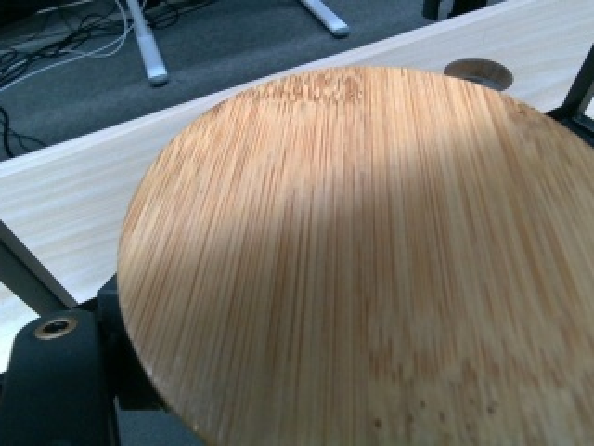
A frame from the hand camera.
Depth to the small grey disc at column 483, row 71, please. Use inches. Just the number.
12.5
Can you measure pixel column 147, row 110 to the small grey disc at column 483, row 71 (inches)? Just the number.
49.8
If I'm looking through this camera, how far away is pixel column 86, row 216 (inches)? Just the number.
9.4
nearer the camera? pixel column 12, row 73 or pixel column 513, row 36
pixel column 513, row 36
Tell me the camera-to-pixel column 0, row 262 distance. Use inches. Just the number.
5.4
